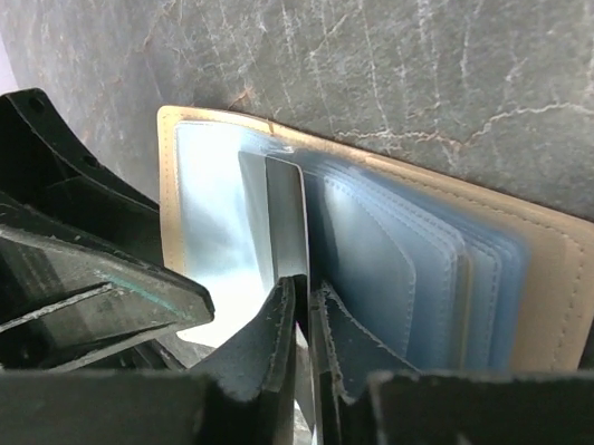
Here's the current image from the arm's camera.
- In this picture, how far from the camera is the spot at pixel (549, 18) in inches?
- 3.1 in.
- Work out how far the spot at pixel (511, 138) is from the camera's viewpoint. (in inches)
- 3.6 in.
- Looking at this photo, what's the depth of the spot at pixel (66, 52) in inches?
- 13.5 in.
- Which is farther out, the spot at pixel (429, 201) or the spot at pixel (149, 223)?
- The spot at pixel (149, 223).
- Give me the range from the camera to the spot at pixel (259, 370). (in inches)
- 3.1 in.
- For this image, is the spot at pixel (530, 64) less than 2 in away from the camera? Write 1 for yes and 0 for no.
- 0
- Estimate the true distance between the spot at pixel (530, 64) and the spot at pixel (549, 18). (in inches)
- 0.3 in.
